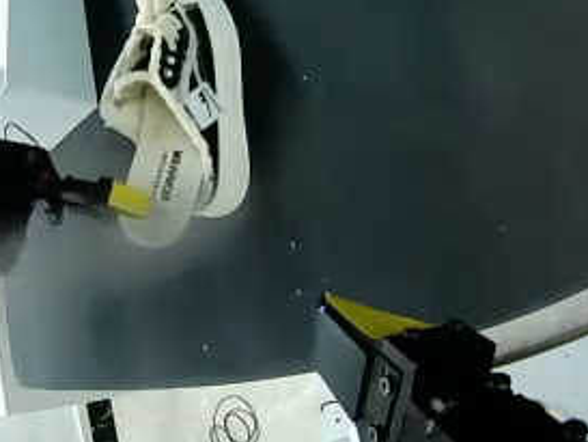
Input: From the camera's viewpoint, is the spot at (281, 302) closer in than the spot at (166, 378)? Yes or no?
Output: Yes.
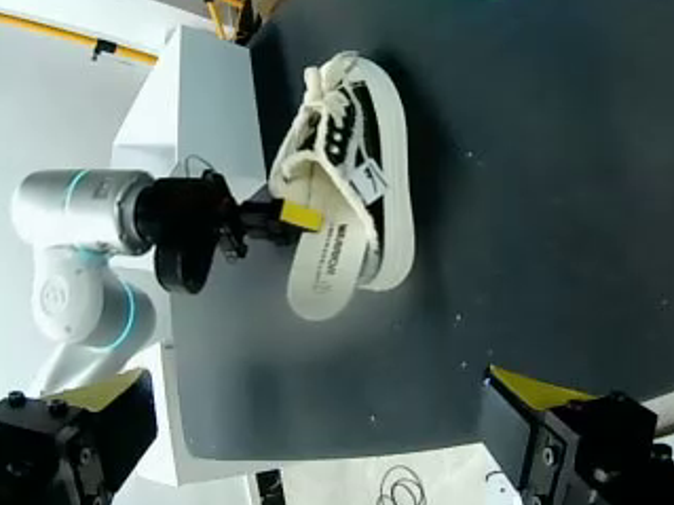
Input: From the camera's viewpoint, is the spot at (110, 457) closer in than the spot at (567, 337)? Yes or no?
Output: Yes.
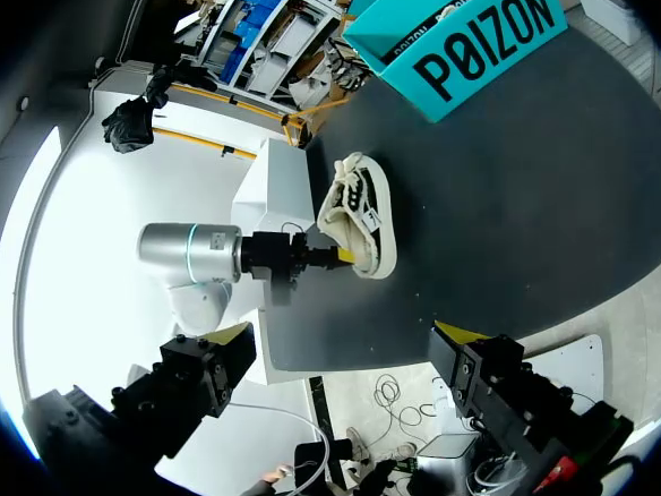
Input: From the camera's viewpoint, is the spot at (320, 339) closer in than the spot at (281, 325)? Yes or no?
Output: Yes.
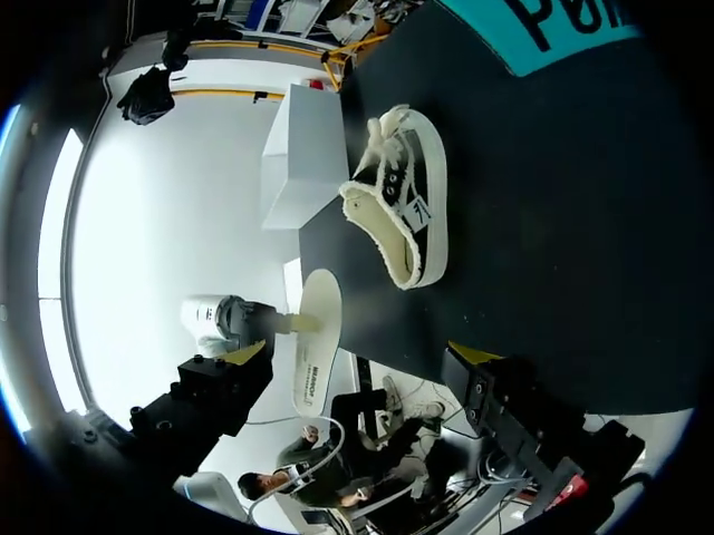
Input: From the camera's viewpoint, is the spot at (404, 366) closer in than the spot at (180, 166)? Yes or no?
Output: Yes.
